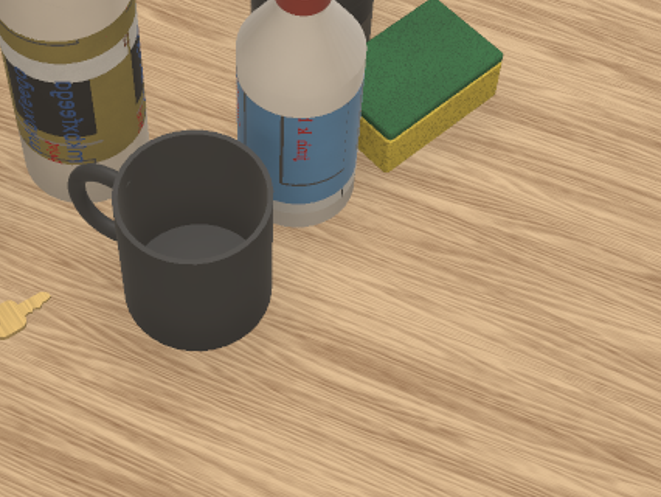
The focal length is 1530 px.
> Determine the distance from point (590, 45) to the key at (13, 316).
15.8 in
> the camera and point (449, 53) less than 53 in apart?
yes
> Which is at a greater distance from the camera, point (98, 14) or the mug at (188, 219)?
the mug at (188, 219)
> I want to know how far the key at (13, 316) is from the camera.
33.7 in
